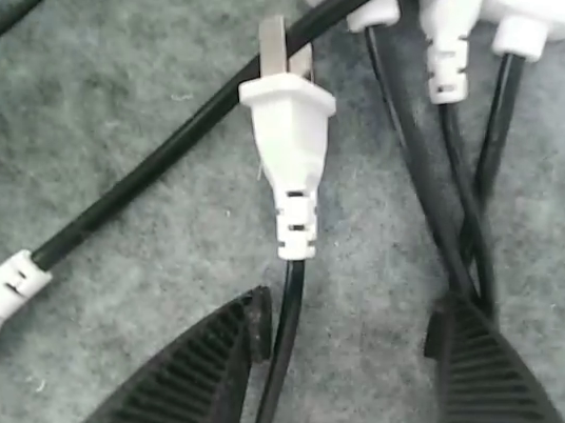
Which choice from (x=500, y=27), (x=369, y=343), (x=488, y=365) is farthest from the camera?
(x=369, y=343)

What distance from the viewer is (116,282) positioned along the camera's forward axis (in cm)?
13.4

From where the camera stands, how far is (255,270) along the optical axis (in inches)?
5.42

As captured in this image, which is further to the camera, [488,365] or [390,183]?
[390,183]

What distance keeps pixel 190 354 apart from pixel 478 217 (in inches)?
3.29

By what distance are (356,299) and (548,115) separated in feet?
0.248

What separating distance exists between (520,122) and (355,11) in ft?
0.185

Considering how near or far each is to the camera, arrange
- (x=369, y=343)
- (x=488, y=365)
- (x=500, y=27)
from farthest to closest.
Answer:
(x=369, y=343)
(x=500, y=27)
(x=488, y=365)

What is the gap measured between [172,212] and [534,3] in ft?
0.351

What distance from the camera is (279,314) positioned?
13.4 centimetres

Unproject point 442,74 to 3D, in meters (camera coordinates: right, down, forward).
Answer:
(0.040, -0.035, 0.119)

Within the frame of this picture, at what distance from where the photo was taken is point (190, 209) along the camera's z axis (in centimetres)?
13.4

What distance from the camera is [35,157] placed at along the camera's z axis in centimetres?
12.7

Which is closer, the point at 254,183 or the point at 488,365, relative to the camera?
the point at 488,365

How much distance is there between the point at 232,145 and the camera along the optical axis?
0.133m

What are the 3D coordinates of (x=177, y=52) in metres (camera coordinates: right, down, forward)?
(-0.028, -0.042, 0.128)

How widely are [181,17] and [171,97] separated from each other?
0.068ft

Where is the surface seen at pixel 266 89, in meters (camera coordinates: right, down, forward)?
(-0.004, -0.029, 0.114)

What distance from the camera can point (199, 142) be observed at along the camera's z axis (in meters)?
0.132

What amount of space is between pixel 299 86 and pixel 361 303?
0.066m

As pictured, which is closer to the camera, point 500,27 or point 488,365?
point 488,365

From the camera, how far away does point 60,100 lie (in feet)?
0.415

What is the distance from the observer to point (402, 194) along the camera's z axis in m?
0.137
